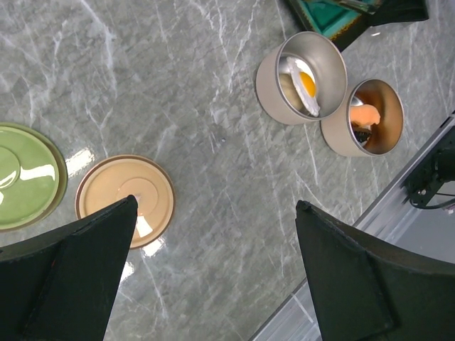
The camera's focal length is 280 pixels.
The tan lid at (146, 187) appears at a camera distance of 336 mm.
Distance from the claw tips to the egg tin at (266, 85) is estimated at 264 mm.
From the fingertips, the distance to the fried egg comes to 288 mm.
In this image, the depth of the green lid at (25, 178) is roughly 290 mm.
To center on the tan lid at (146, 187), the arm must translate left.
